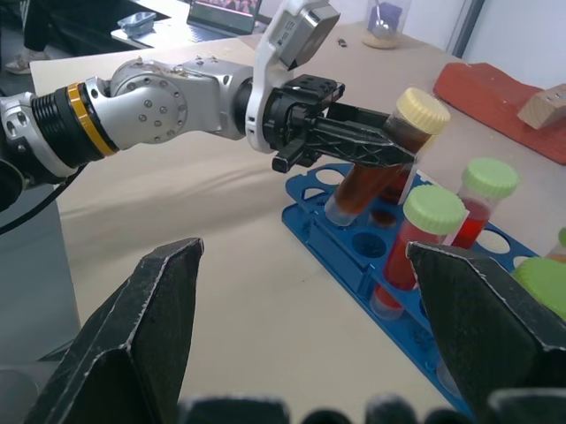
Judging by the image, how wide do you think the green cap at (433, 208) is?
(A) 3 cm
(B) 5 cm
(C) 7 cm
A

Range to the green cap at (433, 208)?
(A) 13 cm
(B) 20 cm
B

